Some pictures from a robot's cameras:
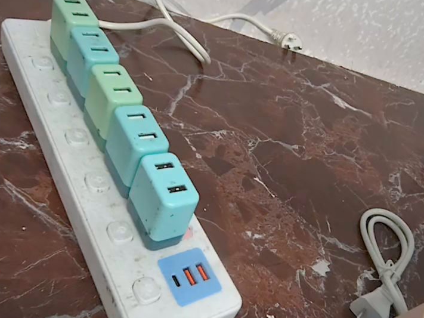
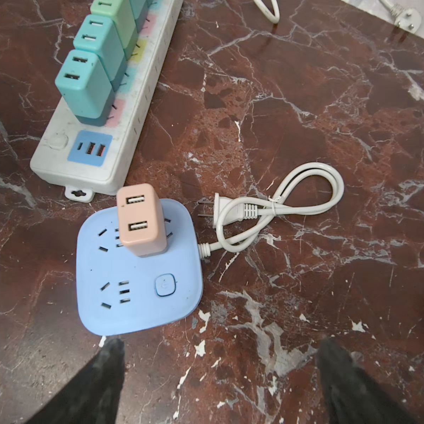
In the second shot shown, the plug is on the left.
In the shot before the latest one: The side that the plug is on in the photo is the right.
